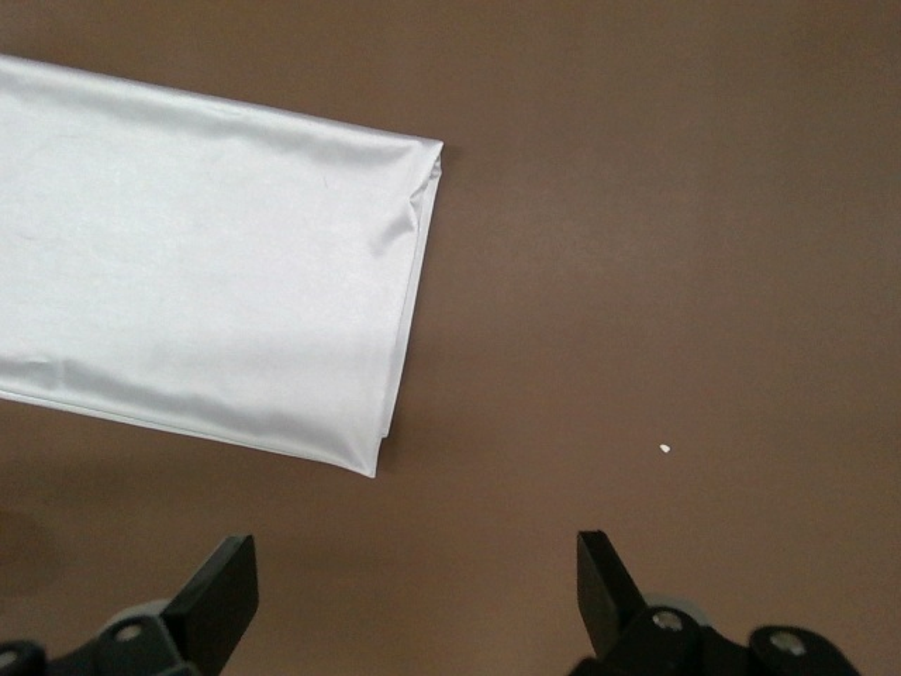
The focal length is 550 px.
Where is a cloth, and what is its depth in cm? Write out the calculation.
Position in the image: (211, 257)
Endpoints: (159, 426), (223, 100)
Apparent span = sqrt((223 - 159)^2 + (426 - 100)^2) = 332 px
Real span ≈ 34.3 cm
Distance from the camera = focal length * real span / apparent span = 550 * 34.3 / 332 = 56.8 cm
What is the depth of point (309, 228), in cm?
55.4
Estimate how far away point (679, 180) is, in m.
0.546
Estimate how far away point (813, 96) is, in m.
0.535
